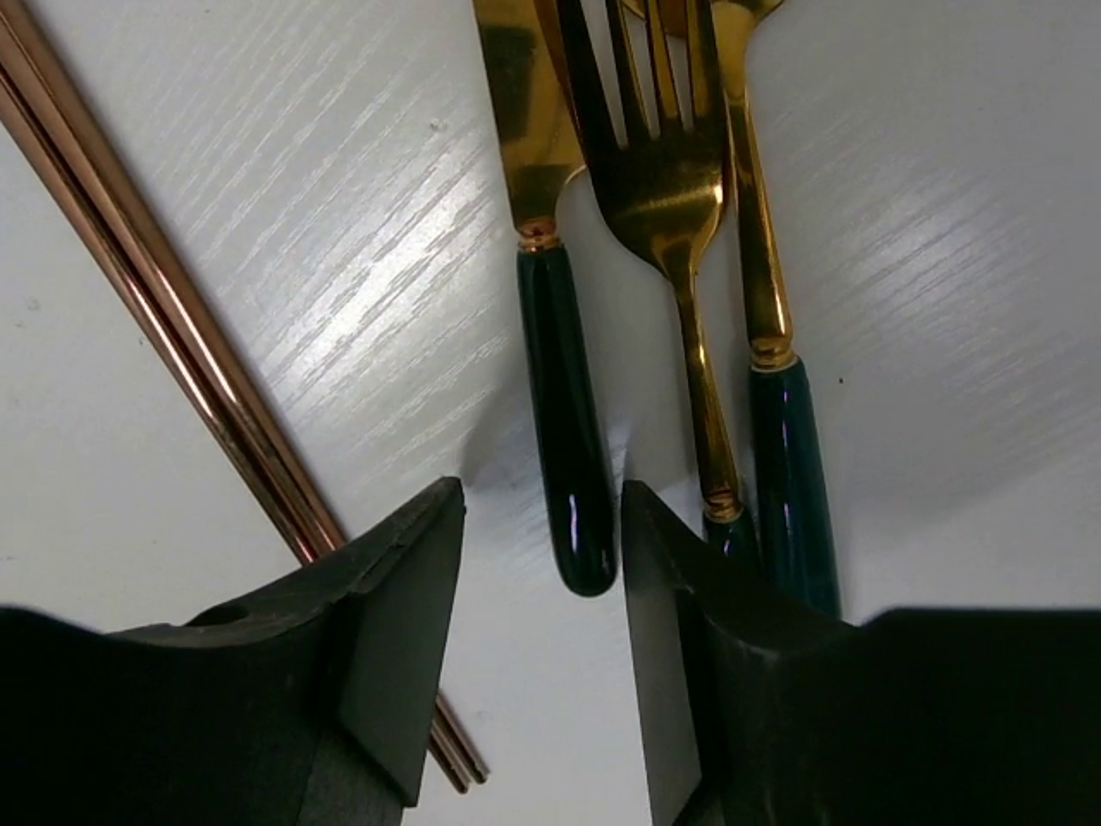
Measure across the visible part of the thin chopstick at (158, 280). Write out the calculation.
True span ≈ 1.5 cm
Endpoints: (123, 301), (182, 266)
Apparent span = √((182 − 123)² + (301 − 266)²) = 69 px
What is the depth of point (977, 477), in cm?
14.0
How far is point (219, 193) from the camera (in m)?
0.128
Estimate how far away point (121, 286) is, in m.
0.135
